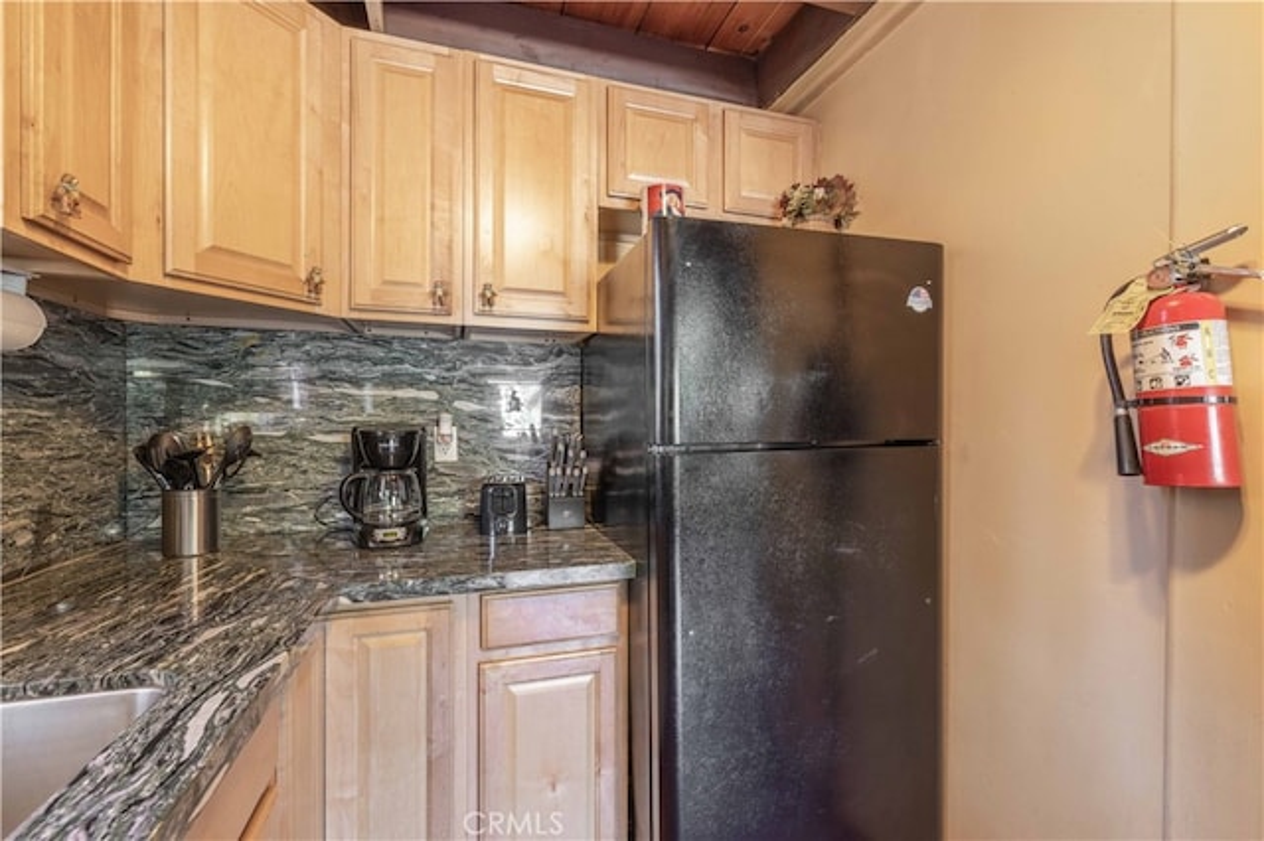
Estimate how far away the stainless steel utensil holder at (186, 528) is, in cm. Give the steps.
Edge pixels: (190, 489), (190, 558)
Real span ~ 17.3 cm
Span in the image = 558 - 489 = 69 px
Focal length ~ 540 px
Distance from the camera = focal length * real span / span in the image = 540 * 17.3 / 69 = 135.4 cm
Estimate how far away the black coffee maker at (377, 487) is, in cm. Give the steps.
Edge pixels: (383, 424), (383, 548)
Real span ~ 34.2 cm
Span in the image = 548 - 424 = 124 px
Distance from the camera = focal length * real span / span in the image = 540 * 34.2 / 124 = 148.9 cm
